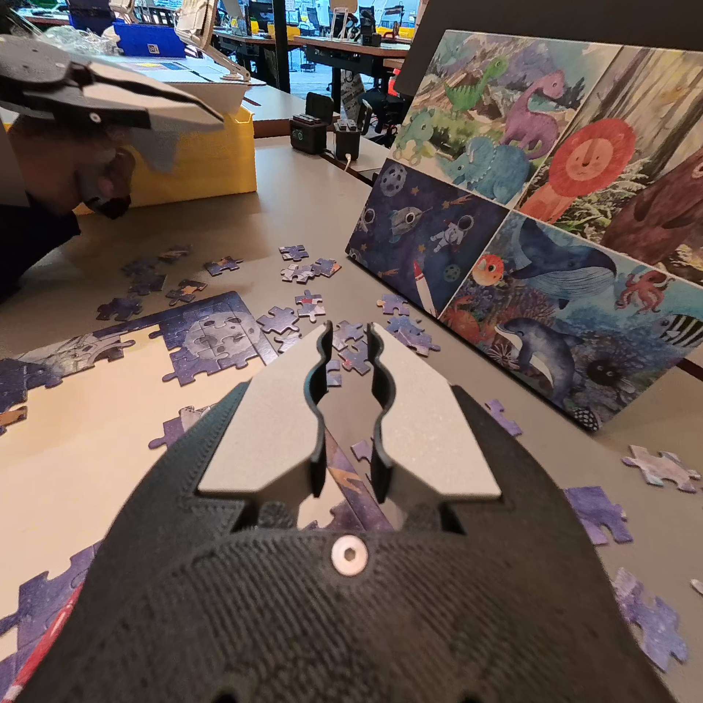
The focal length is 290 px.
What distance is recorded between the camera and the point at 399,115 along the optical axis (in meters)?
2.467

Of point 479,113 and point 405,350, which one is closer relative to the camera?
point 405,350

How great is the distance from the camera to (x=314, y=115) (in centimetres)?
62.9

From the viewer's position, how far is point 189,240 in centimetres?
37.0

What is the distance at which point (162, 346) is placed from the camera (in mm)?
253

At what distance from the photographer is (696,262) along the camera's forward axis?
18.1 centimetres

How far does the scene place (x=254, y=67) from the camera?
374.5cm

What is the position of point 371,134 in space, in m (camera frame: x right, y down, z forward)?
(0.183, -2.018, 2.748)

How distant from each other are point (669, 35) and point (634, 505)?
1.016ft

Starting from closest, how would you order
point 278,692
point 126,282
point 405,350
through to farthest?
1. point 278,692
2. point 405,350
3. point 126,282

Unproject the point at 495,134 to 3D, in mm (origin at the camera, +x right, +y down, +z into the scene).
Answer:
(122, -184, 250)

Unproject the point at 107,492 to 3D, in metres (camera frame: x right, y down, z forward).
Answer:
(-0.145, 0.084, 0.175)

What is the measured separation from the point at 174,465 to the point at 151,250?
1.218ft

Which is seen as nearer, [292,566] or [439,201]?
[292,566]

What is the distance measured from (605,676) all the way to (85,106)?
36.3 centimetres

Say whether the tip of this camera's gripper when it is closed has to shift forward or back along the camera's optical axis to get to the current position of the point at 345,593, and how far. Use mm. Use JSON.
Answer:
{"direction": "back", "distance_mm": 107}

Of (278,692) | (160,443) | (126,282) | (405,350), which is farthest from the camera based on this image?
(126,282)

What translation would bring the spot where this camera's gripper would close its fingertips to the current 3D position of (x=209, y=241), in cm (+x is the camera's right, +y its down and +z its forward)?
(-17.8, -12.4, 21.8)

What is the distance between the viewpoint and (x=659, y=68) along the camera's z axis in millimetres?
187

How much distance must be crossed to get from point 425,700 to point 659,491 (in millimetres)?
259

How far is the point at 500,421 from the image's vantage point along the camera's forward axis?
0.224 meters

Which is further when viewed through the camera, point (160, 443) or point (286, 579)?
point (160, 443)

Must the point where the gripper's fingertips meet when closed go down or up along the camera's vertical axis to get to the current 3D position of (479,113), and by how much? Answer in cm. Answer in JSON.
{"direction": "up", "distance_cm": 19.3}

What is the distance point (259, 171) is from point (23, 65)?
1.186 feet

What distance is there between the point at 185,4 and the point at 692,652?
1640mm

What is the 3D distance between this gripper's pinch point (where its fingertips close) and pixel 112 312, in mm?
255

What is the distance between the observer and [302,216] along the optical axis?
0.434m
